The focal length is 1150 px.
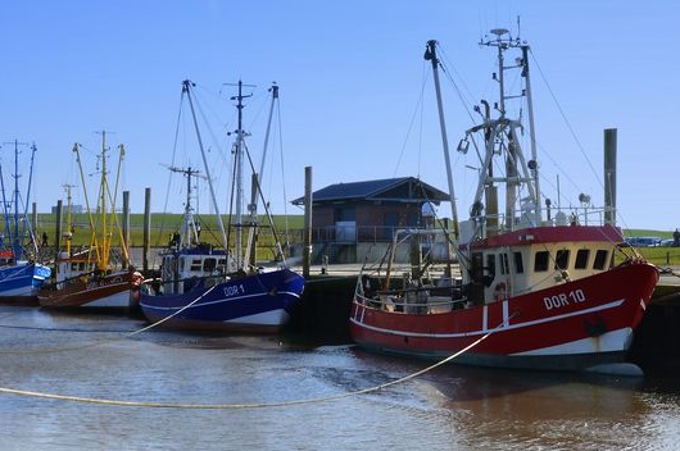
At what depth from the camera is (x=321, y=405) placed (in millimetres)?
23511

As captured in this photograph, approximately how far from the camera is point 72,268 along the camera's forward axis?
71.3 meters

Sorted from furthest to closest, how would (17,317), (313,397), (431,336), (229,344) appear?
(17,317) → (229,344) → (431,336) → (313,397)

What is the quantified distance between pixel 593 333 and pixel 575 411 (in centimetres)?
486

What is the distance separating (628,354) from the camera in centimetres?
2849

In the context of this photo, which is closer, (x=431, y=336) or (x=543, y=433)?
(x=543, y=433)

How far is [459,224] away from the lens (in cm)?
3448

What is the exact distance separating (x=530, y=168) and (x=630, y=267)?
21.7 ft

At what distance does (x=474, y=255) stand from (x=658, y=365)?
5474 millimetres

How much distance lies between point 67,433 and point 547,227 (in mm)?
13341

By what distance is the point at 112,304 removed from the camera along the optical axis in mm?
59421

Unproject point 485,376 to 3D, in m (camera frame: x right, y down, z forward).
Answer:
(3.54, 3.64, 27.98)

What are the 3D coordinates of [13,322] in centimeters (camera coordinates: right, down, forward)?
(-1455, 429, 5236)

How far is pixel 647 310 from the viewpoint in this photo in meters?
29.2

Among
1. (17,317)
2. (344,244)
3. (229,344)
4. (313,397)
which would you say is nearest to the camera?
(313,397)

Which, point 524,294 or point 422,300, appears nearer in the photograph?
point 524,294

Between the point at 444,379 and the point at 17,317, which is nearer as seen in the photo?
the point at 444,379

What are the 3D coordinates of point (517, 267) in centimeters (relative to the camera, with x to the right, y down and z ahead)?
(446, 105, 2876)

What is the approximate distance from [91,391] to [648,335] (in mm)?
13773

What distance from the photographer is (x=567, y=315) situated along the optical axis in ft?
88.5

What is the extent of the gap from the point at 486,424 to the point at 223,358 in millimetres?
14792

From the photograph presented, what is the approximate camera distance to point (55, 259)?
69.7 meters

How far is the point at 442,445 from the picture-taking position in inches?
746
